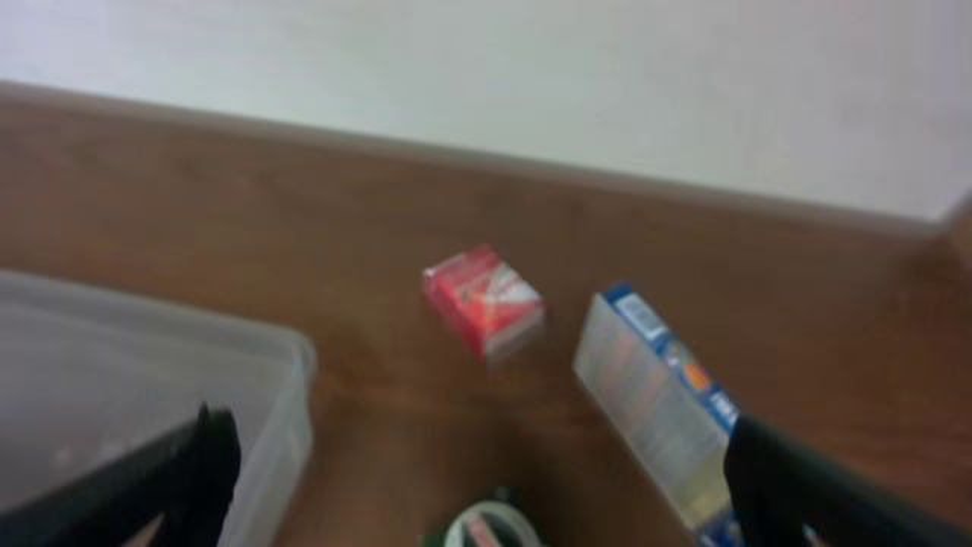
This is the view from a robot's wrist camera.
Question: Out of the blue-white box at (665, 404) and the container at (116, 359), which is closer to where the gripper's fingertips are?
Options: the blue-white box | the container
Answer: the blue-white box

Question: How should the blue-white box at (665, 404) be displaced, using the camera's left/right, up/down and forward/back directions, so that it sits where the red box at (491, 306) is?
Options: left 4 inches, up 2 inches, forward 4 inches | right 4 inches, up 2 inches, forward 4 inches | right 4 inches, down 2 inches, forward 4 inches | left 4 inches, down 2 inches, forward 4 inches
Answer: left 4 inches, up 2 inches, forward 4 inches

